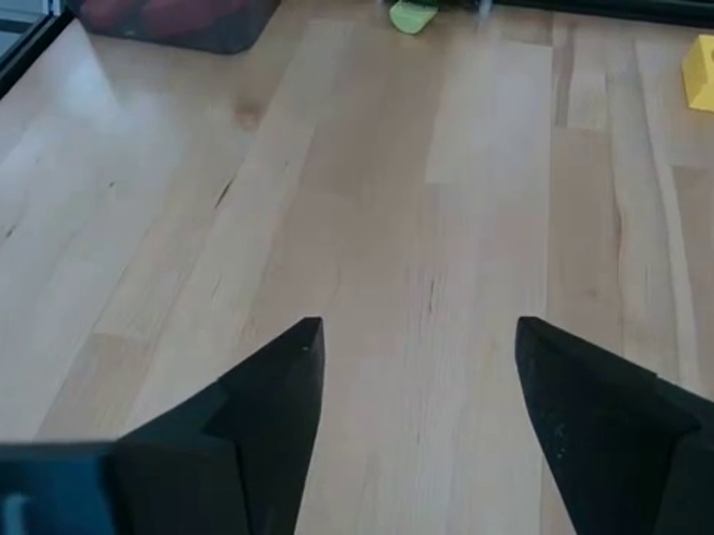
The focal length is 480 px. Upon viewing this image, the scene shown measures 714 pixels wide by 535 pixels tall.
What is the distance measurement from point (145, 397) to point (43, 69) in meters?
0.348

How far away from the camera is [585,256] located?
0.326 m

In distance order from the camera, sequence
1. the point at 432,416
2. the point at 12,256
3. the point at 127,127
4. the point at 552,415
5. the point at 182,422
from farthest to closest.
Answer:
the point at 127,127 > the point at 12,256 > the point at 432,416 > the point at 552,415 > the point at 182,422

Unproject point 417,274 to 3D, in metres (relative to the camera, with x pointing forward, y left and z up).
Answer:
(0.324, -0.041, -0.005)

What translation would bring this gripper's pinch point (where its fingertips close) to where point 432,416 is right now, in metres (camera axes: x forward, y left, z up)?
(0.167, -0.028, -0.068)

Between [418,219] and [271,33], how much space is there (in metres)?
0.262

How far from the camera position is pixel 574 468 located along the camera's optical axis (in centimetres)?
7.9

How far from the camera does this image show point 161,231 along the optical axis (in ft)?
1.150

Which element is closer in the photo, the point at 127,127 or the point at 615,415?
the point at 615,415

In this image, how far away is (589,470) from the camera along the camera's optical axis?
74 millimetres

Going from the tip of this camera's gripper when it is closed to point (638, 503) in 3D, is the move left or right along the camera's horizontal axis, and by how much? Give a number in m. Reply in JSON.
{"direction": "right", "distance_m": 0.022}

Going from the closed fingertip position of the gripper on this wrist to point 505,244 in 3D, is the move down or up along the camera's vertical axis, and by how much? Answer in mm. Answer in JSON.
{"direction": "up", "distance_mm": 35}

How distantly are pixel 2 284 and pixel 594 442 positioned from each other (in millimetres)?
381

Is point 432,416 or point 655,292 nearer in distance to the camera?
point 432,416

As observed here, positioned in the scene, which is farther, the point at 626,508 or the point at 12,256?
the point at 12,256

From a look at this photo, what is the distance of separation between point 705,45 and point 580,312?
0.949 feet

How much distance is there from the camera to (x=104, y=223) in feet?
1.167

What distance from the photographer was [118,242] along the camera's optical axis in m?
0.347

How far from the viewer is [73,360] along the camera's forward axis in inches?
11.91

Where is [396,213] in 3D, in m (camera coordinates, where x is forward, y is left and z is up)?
(0.351, -0.030, 0.040)

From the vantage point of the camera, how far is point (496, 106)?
40.5 cm

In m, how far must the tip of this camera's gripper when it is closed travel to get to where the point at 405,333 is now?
0.195

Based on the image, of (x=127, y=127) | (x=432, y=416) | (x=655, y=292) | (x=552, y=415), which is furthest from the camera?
(x=127, y=127)

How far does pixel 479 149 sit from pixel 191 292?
24.5cm

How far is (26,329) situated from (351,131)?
0.271m

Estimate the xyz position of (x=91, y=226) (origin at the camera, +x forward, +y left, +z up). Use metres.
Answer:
(0.355, 0.193, 0.030)

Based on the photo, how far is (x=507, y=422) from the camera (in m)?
0.271
